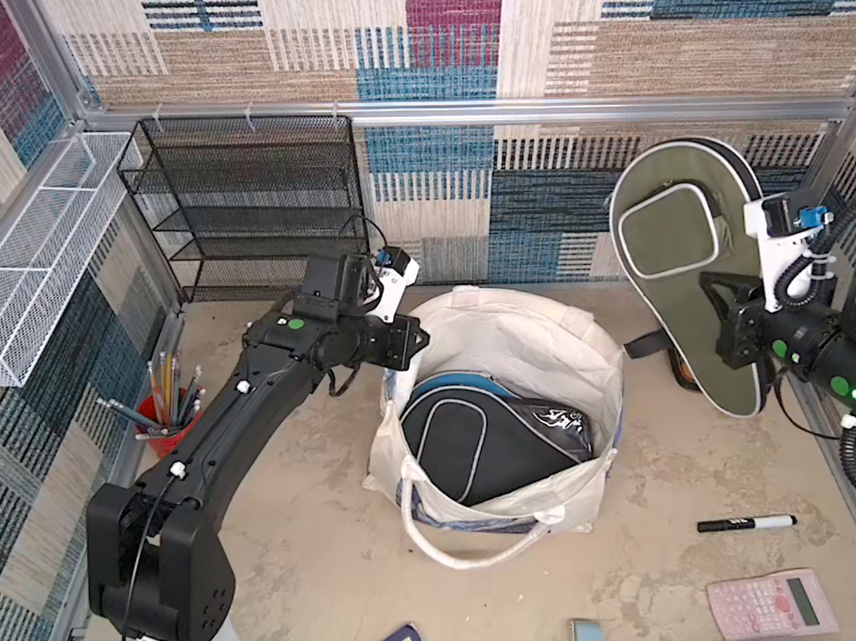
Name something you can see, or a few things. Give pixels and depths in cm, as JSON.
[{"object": "black wire mesh shelf", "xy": [272, 198], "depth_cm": 111.7}]
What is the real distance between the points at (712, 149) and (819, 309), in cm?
16.5
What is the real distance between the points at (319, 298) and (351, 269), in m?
0.05
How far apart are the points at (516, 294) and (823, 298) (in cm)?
39.0
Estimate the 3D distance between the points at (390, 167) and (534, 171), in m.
0.25
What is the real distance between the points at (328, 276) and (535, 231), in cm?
61.6
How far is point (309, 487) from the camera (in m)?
0.97
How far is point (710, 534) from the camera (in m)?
0.92
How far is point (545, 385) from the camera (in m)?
0.92
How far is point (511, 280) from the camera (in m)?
1.26
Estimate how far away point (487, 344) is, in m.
0.93
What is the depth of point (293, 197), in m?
1.11
